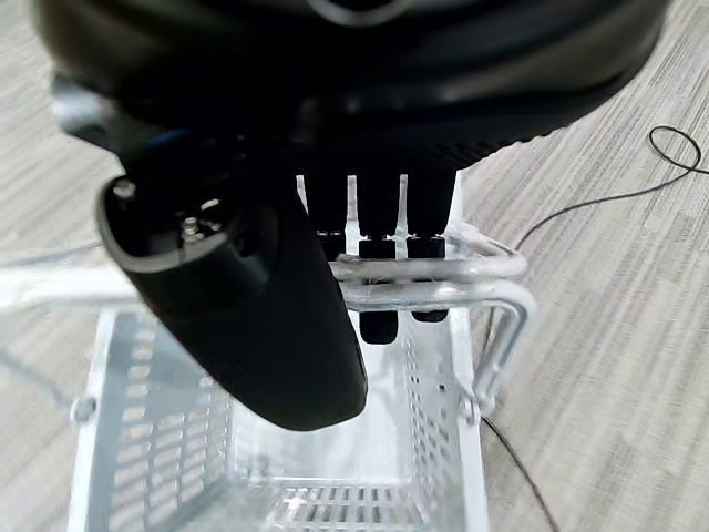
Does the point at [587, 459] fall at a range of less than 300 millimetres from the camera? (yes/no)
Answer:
No
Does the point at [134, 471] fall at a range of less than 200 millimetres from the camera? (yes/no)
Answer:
No
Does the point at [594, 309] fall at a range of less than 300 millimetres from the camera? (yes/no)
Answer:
No
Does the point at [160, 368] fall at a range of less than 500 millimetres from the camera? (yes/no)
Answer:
Yes
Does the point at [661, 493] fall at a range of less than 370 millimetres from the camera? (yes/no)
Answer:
No
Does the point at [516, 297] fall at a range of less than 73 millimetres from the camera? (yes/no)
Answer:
No
